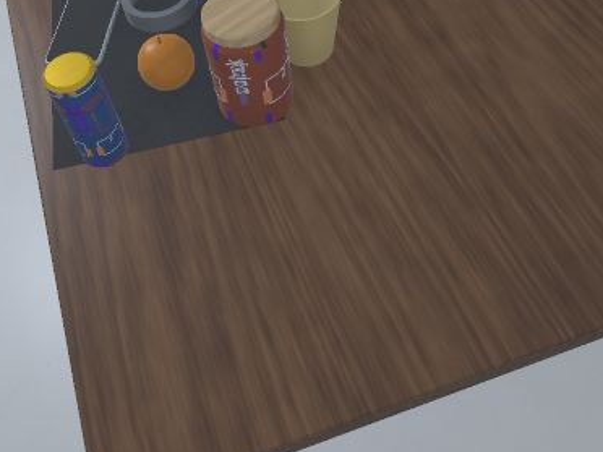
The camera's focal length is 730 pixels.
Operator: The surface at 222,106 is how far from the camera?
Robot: The picture puts the surface at 222,106 at a depth of 77.5 centimeters.
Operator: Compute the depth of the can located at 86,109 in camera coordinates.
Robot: The depth of the can located at 86,109 is 68.9 centimeters.
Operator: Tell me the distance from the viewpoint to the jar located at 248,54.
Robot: The jar located at 248,54 has a depth from the camera of 68.5 centimeters.
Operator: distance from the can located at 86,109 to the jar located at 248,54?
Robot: The distance of the can located at 86,109 from the jar located at 248,54 is about 16.8 centimeters.
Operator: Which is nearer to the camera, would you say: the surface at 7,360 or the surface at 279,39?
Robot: Of the surface at 7,360 and the surface at 279,39, the lower depth value goes to the surface at 279,39.
